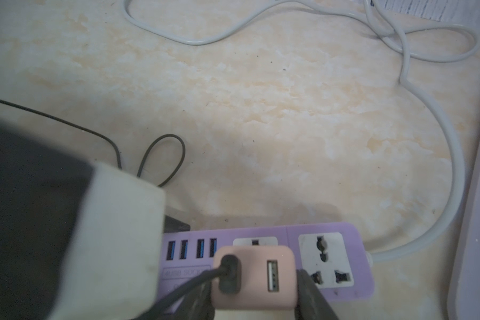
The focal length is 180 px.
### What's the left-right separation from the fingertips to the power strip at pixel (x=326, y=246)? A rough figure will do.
Roughly 0.05 meters right for the power strip at pixel (x=326, y=246).

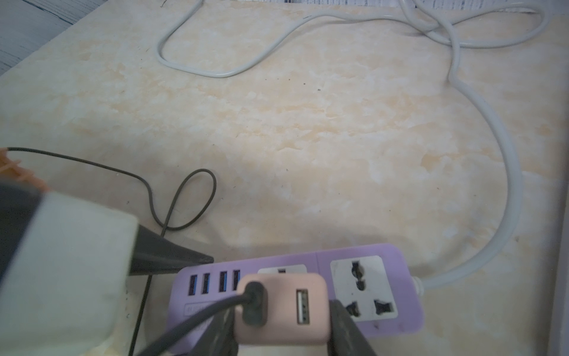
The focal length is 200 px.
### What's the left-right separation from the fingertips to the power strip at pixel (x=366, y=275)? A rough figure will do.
Roughly 0.05 meters right for the power strip at pixel (x=366, y=275).

